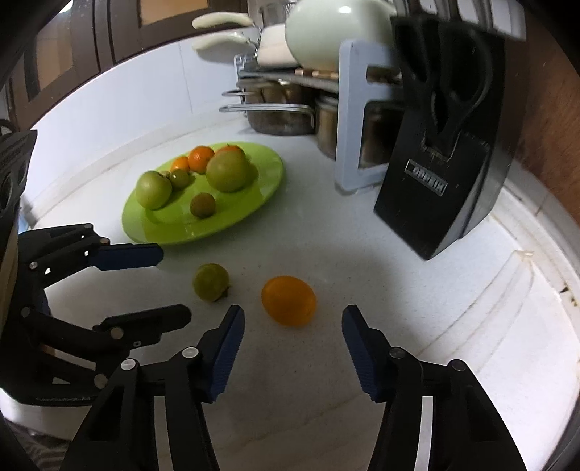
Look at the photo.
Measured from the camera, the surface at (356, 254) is 7.6 in away.
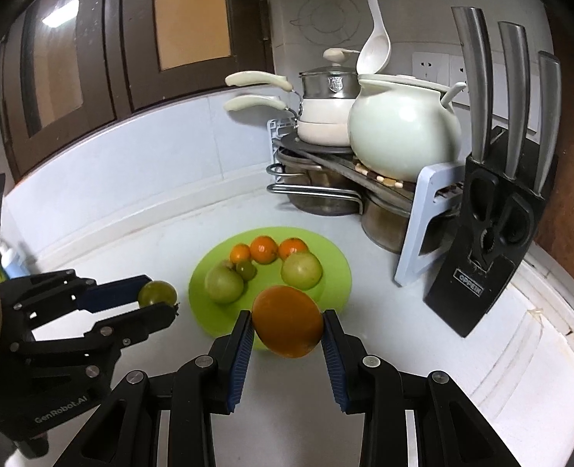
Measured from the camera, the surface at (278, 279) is 12.8 in away.
